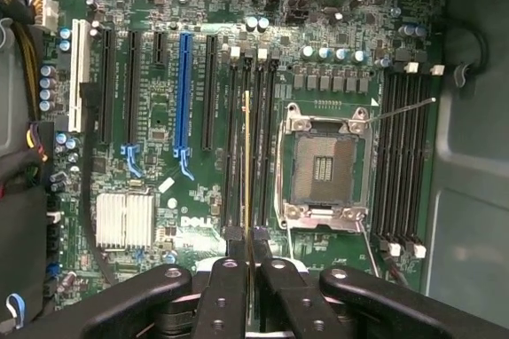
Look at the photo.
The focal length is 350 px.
The empty processor socket less wide than 6.9 cm? Reply YES or NO.
YES.
I'd like to know the distance between the motherboard at (162, 108) and the empty processor socket at (322, 170). I need it in cm. A rough figure will do.
14 cm.
What's the camera's distance to the motherboard? I need it in cm. A rough figure will do.
28 cm.
Depth reading at the empty processor socket? I need it in cm. A rough figure will do.
29 cm.
